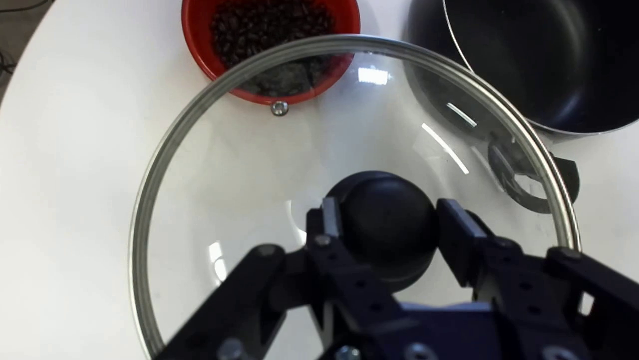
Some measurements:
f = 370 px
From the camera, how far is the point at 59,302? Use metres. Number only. 0.340
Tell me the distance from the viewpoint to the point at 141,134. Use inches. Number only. 14.3
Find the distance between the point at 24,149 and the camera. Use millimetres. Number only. 348
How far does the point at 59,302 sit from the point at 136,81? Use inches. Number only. 8.7
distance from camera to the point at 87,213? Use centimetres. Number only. 35.0
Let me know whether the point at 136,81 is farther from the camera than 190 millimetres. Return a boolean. true
